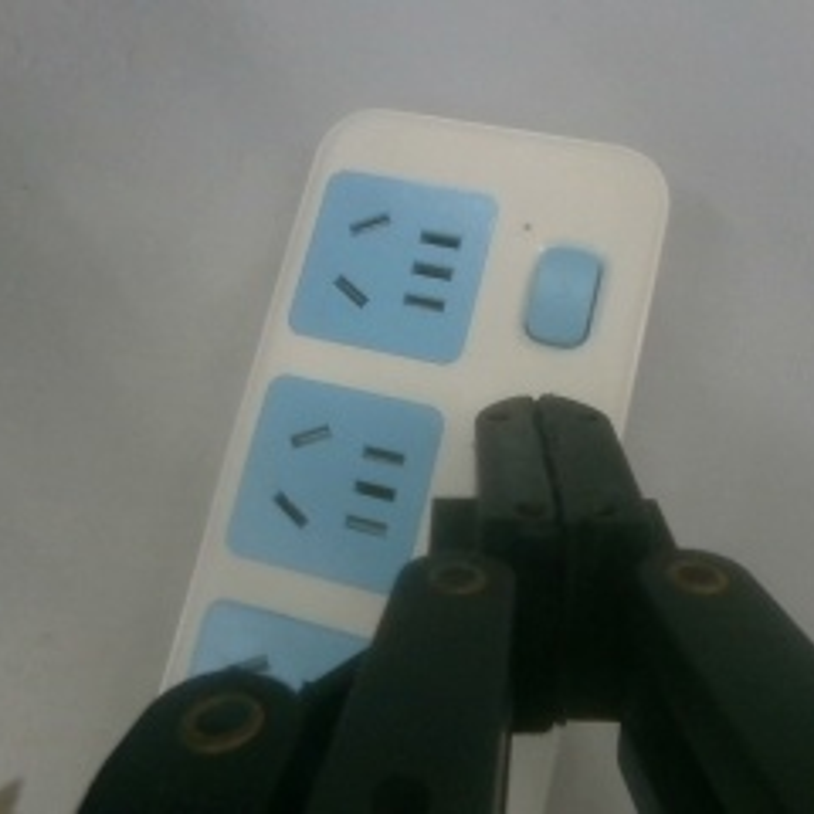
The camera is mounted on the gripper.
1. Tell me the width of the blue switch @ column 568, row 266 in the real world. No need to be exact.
12 mm
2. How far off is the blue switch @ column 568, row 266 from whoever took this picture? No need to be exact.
131 mm
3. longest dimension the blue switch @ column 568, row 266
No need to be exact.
17 mm
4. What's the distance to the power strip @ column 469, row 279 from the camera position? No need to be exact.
135 mm
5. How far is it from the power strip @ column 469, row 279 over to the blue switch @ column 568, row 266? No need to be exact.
18 mm
